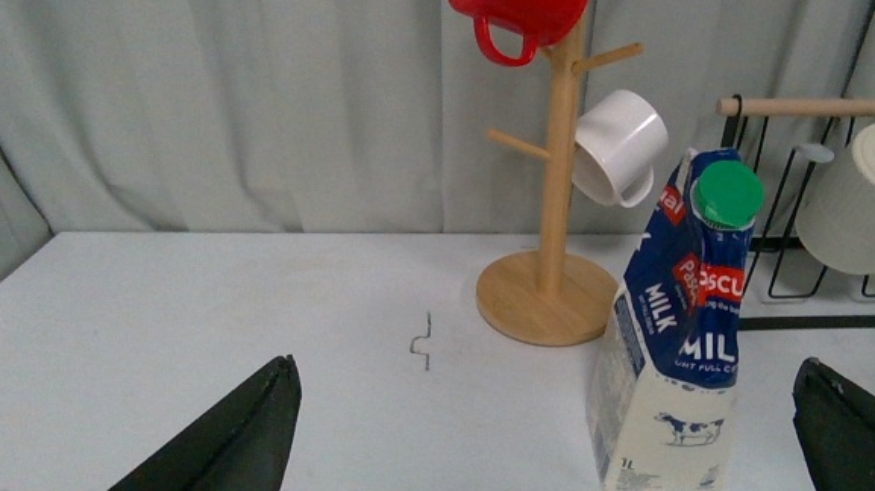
Suppose the green cap at <728, 194> and the wooden mug tree were shifted, keeping their distances from the camera, so it looked straight through both. Which would be in front, the wooden mug tree or the green cap at <728, 194>?
Answer: The green cap
Suppose the wooden mug tree and the green cap at <728, 194> swapped spots. In the image, which side of the green cap at <728, 194> would the wooden mug tree then be on: right or left?
Answer: Right
A person stands opposite the camera, facing it. Is 'reach right from the green cap at <728, 194>' the right advice for getting the wooden mug tree?
Answer: Yes
Starting from the centre of the picture, which direction leads toward the milk carton at <664, 381>, left or right?
Answer: Right
Suppose a depth sensor's output is colored so far things are bright and near things are dark. Which of the green cap at <728, 194> or the wooden mug tree shows up brighter?
Answer: The wooden mug tree
